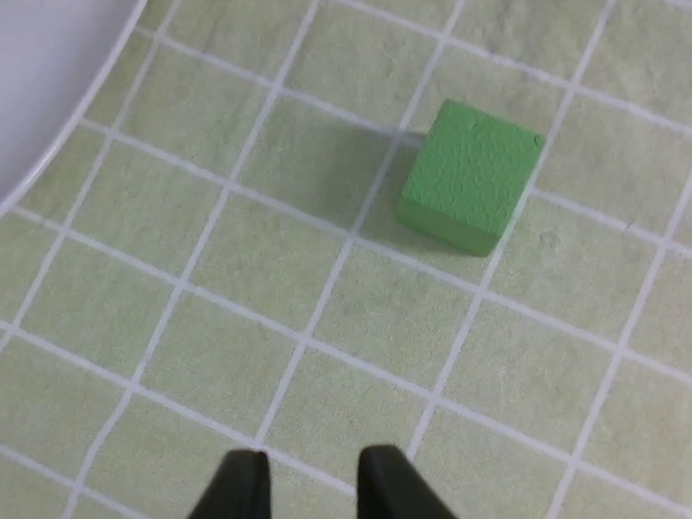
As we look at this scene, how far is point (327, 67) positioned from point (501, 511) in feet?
0.563

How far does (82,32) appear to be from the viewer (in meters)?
0.316

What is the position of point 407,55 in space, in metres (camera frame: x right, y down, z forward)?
(0.023, -0.076, 0.320)

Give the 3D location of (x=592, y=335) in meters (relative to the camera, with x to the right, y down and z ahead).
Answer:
(0.084, 0.026, 0.296)

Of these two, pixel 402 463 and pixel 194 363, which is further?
pixel 194 363

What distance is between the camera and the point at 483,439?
11.41 inches

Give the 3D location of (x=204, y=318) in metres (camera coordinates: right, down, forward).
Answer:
(-0.051, 0.021, 0.300)

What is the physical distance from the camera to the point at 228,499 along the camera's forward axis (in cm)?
9.6

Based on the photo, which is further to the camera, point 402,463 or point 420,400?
point 420,400

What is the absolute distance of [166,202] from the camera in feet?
1.015

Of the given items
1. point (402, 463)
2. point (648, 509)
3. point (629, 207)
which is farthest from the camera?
point (629, 207)

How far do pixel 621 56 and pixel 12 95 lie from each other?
0.739ft

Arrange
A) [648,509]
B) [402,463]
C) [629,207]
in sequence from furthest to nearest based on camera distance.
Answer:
[629,207], [648,509], [402,463]

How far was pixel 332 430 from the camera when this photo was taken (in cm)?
29.1

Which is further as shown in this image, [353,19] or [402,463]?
[353,19]

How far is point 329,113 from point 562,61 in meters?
0.086

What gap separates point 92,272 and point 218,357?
58mm

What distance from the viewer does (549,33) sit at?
320 millimetres

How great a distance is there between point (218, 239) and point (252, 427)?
0.070 m

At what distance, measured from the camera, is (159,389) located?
29.5 cm

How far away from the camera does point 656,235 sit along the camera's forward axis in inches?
11.95

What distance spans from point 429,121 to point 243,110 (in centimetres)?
6.9

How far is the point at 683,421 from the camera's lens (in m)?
0.290
